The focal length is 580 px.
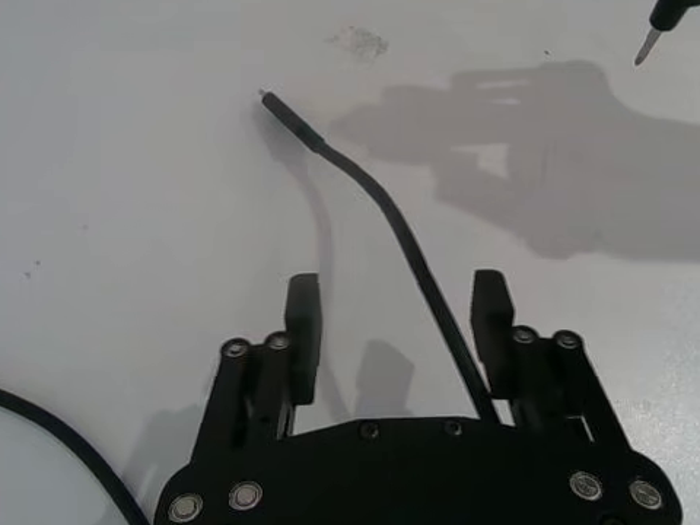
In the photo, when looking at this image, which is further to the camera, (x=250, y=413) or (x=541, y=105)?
(x=541, y=105)

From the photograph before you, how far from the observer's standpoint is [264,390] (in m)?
0.142

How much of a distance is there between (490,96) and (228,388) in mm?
199

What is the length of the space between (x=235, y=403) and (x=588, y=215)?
18.2 cm

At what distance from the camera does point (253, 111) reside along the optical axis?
26.3 centimetres

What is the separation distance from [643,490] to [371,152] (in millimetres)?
185

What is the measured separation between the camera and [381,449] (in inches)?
4.48

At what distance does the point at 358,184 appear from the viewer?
0.822 feet

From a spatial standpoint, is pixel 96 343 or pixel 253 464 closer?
pixel 253 464

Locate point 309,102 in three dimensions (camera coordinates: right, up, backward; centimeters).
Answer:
(-1.8, 7.4, -26.6)

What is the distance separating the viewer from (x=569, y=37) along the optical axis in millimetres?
294

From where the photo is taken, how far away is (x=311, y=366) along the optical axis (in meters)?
0.153

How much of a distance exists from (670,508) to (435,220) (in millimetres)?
160

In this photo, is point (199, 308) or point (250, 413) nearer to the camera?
point (250, 413)

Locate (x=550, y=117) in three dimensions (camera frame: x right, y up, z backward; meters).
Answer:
(0.097, 0.070, -0.272)

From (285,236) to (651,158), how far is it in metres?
0.175

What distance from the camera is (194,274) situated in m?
0.233

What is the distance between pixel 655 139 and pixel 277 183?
0.181m

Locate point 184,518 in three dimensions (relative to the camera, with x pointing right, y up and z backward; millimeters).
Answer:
(-30, -46, -105)

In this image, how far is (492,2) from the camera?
0.991 feet

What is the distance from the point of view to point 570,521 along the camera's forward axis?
97 mm
